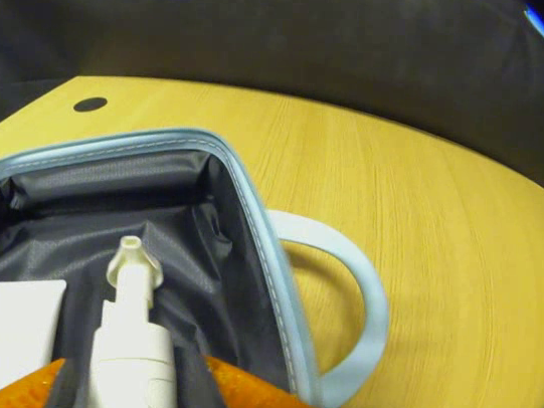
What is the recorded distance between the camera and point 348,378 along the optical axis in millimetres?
146

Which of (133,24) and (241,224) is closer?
(241,224)

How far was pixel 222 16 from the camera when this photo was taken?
397 millimetres

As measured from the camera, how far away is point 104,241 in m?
0.22

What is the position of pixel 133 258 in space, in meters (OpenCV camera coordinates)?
(-0.074, 0.034, 0.161)

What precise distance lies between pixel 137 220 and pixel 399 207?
0.908 feet

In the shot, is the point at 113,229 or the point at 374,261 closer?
the point at 113,229

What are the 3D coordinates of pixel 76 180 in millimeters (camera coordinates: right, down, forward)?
(-153, -24, 222)

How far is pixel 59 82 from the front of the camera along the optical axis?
50.5cm

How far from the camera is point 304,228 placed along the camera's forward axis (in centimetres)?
22.8

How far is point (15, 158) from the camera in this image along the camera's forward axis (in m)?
0.20

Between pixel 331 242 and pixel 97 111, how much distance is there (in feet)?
1.30

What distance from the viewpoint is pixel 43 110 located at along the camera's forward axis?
0.41 m

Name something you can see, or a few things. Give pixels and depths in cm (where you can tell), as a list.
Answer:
- white spray bottle (130, 401): 8.6 cm
- white tube (19, 336): 13.9 cm
- wooden desk (422, 190)
- open suitcase (112, 150): 23.0 cm

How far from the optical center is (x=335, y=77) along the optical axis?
0.46 metres

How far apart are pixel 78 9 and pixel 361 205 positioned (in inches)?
20.77

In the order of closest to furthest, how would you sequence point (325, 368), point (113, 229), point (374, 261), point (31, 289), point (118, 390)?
1. point (118, 390)
2. point (31, 289)
3. point (325, 368)
4. point (113, 229)
5. point (374, 261)

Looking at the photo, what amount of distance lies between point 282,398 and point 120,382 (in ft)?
0.20
